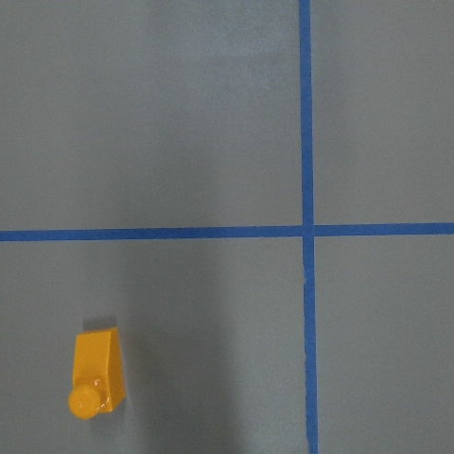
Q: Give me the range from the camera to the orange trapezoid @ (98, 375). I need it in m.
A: Estimated at 0.360 m.
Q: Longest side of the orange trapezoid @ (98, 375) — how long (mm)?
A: About 69 mm, I think.
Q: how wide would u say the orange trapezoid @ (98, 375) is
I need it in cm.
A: It's about 4.3 cm across.
